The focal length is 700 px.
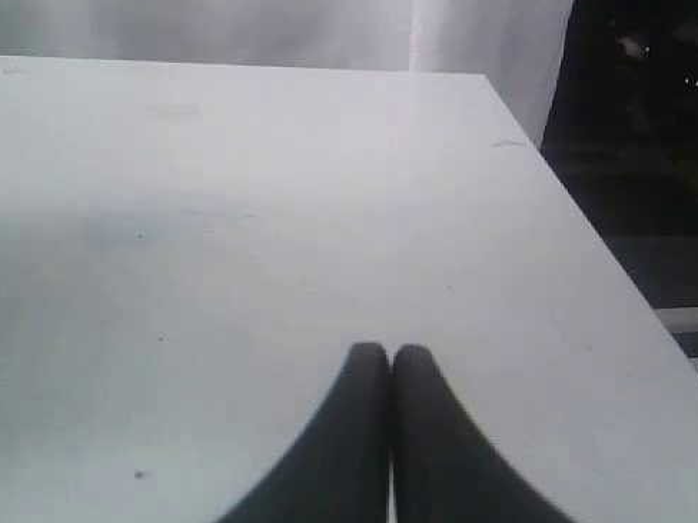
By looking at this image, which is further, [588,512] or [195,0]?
[195,0]

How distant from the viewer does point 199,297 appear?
1.305 feet

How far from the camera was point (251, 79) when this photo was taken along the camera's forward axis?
64.1 centimetres

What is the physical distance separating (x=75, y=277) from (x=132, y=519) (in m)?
0.160

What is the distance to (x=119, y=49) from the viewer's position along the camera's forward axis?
729 mm

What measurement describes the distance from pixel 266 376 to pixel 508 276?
0.165m

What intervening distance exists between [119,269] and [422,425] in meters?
0.352

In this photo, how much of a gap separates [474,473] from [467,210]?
419 millimetres

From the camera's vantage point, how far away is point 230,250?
0.434 meters

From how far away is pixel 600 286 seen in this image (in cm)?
42.9

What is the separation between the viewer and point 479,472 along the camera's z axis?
81 millimetres

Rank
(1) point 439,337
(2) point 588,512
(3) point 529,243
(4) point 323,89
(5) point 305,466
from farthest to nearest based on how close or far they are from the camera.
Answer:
(4) point 323,89 > (3) point 529,243 > (1) point 439,337 > (2) point 588,512 > (5) point 305,466

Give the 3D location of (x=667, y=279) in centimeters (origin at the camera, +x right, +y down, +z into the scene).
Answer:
(74.3, 4.2, 162.9)

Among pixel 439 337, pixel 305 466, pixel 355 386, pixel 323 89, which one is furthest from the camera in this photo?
pixel 323 89

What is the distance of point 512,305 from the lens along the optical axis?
40.9 centimetres

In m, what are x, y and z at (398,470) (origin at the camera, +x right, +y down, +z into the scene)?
(0.007, 0.027, 0.094)

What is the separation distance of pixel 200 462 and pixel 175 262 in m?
0.143

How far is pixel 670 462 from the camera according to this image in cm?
32.8

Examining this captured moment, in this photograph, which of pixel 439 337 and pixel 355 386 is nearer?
pixel 355 386

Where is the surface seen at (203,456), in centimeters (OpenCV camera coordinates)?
(-6.2, 8.4, 31.6)

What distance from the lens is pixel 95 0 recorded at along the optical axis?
698mm

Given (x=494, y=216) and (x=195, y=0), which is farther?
(x=195, y=0)

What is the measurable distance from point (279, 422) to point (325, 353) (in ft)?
0.160
